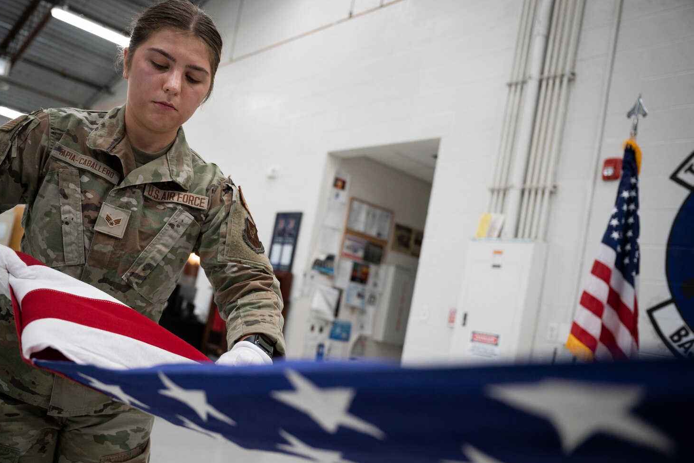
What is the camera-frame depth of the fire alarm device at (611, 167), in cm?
378.9
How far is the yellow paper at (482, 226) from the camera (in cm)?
432.0
